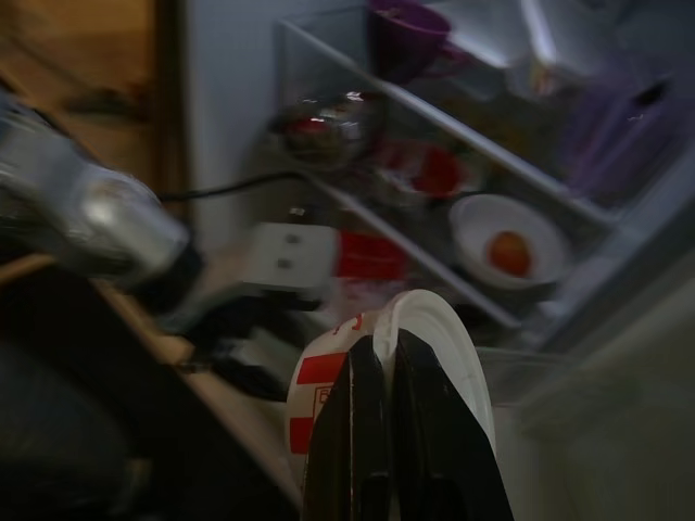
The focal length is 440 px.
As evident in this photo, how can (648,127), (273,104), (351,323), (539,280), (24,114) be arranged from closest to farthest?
(351,323)
(24,114)
(648,127)
(539,280)
(273,104)

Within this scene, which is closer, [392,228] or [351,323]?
[351,323]

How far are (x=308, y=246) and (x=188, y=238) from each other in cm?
8.1

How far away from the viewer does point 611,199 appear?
37.0 centimetres

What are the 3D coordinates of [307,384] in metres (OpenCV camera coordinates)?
(-0.011, 0.037, 0.127)

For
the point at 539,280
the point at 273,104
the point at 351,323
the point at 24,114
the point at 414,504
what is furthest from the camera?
the point at 273,104

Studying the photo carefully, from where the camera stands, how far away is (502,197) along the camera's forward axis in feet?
1.71

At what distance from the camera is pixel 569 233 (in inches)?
19.84

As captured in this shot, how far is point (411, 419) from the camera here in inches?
2.96

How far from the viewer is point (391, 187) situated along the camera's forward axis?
0.52 metres

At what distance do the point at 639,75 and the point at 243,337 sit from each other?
1.175 ft

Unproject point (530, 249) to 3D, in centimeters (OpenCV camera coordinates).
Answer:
(20.1, -0.7, 48.1)

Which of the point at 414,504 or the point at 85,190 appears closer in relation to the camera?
the point at 414,504

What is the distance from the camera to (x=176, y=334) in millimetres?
289

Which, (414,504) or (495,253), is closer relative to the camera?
(414,504)

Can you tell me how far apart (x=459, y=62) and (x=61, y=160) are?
1.464 ft

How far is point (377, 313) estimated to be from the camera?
0.12 m

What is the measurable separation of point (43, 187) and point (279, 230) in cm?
12.1

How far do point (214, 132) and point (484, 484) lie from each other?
2.058 ft

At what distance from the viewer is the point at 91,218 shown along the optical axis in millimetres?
236

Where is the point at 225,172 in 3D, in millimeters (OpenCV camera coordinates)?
(-184, -128, 674)

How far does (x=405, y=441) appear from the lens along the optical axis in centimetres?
7.5

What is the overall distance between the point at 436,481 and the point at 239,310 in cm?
22.8
